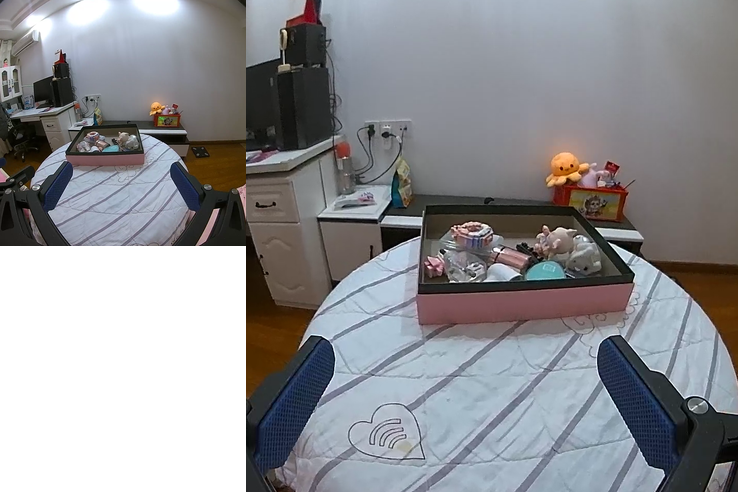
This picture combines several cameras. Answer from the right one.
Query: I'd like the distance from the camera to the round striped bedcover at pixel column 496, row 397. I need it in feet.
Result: approximately 0.9 feet
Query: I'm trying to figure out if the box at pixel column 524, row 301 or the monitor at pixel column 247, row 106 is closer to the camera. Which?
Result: the box
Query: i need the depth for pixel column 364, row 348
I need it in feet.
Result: approximately 1.0 feet
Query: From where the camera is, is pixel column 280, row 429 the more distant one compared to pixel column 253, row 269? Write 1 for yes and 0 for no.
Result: 0
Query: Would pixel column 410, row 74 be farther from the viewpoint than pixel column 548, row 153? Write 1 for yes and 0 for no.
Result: 0
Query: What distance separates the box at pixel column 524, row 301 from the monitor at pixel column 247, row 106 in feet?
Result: approximately 5.6 feet
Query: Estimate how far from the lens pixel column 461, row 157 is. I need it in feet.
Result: approximately 5.0 feet
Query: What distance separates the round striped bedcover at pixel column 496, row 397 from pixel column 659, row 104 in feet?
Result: approximately 5.5 feet
